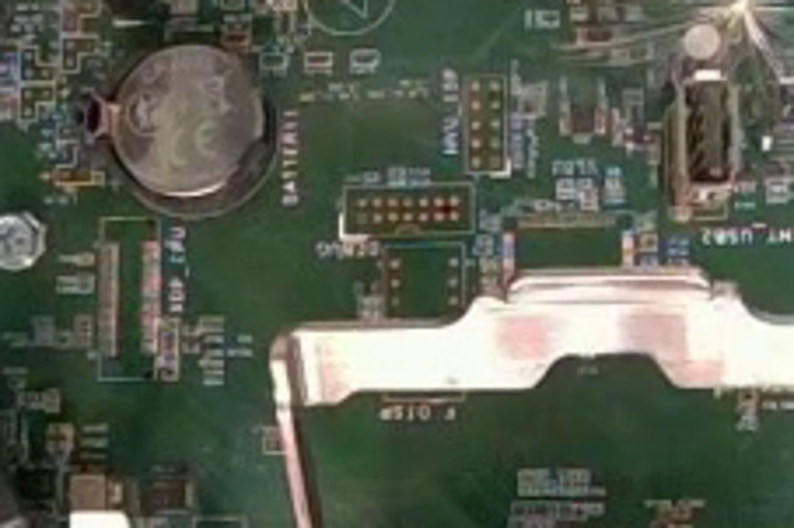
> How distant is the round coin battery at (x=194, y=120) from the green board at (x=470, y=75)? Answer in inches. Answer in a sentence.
distance from the green board at (x=470, y=75) to the round coin battery at (x=194, y=120) is roughly 1.4 in
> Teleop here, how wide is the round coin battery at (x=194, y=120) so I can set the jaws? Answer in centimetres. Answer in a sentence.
Edge to edge, the round coin battery at (x=194, y=120) spans 2.2 cm.
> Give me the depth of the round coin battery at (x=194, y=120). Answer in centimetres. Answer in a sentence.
Relative to the camera, the round coin battery at (x=194, y=120) sits at a depth of 17.8 cm.
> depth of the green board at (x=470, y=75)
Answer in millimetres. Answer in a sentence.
The distance between the lens and the green board at (x=470, y=75) is 181 mm.
